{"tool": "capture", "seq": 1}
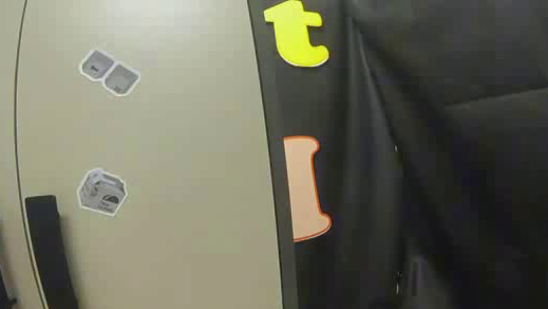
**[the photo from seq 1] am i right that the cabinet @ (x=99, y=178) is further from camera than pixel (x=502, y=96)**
No

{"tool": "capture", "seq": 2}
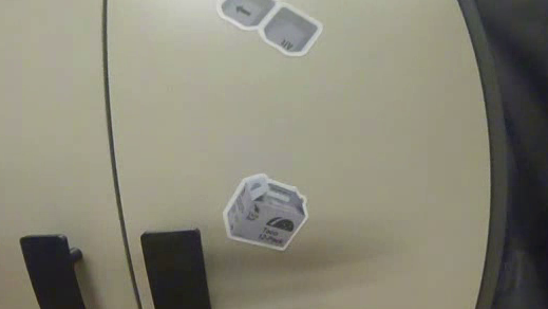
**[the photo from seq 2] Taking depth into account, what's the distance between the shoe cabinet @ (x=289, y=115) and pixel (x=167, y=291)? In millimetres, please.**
119

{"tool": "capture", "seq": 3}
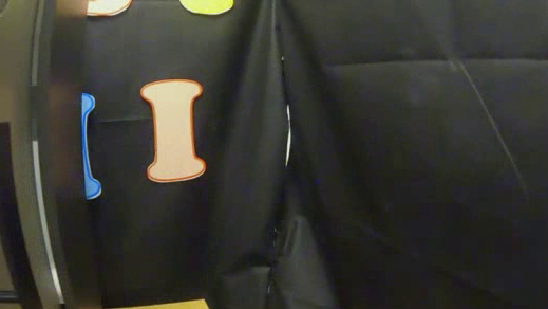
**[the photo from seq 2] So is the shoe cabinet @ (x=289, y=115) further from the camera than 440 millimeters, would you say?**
No

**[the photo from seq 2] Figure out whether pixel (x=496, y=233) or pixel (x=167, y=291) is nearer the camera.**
pixel (x=167, y=291)

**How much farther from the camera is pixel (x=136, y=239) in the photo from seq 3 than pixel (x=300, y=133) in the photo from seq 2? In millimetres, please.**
628

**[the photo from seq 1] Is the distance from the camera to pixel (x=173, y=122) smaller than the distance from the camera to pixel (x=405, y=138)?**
Yes

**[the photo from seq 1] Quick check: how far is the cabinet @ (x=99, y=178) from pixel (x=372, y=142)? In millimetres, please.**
795

